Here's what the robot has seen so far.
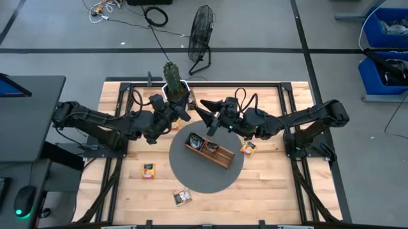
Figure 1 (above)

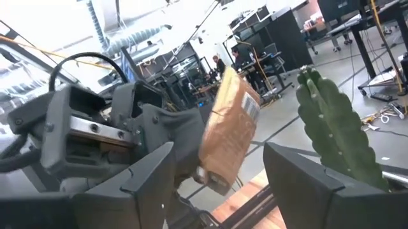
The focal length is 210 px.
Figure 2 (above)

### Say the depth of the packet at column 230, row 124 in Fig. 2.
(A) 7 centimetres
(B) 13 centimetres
(B) 13 centimetres

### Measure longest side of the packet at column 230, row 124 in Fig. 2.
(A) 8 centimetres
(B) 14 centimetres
(A) 8 centimetres

